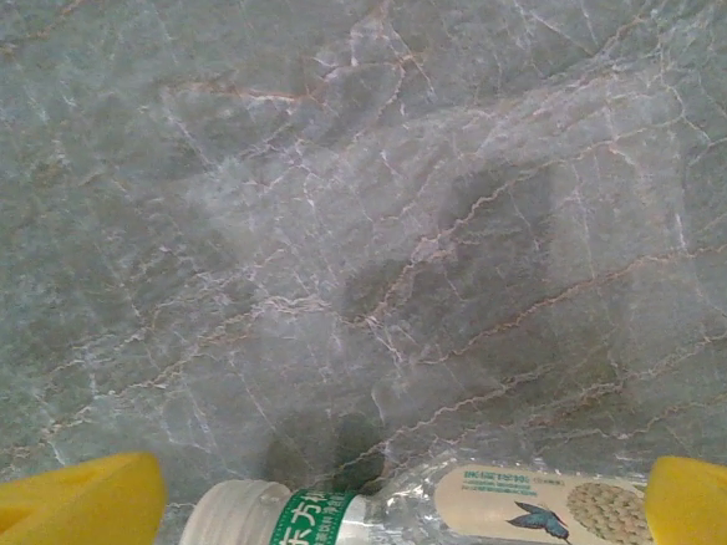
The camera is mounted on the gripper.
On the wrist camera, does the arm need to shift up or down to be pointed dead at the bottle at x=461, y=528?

down

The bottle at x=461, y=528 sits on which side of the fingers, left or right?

right

